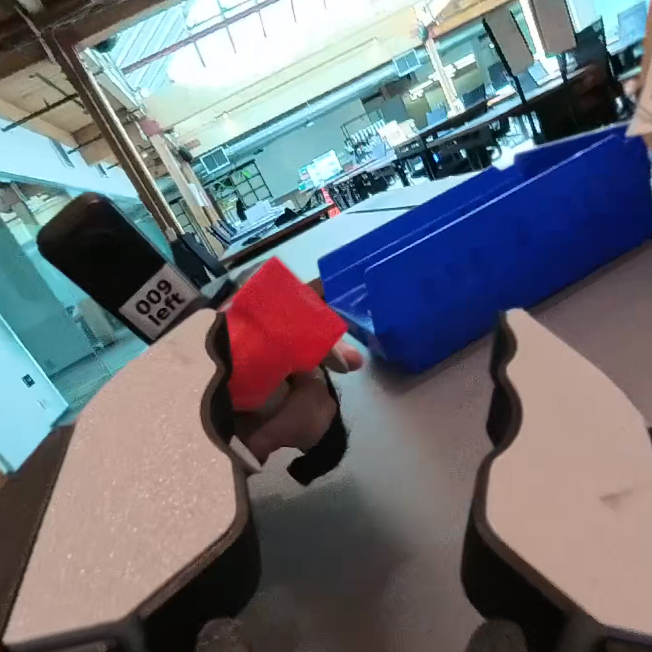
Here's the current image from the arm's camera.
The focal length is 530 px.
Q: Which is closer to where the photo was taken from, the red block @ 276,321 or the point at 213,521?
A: the point at 213,521
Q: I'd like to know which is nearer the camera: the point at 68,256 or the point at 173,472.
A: the point at 173,472
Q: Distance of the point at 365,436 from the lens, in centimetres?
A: 39.3 cm
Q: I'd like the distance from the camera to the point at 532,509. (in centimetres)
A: 7.2 cm
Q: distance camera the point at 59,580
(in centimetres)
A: 6.7 cm
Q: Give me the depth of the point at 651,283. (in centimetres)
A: 38.9 cm
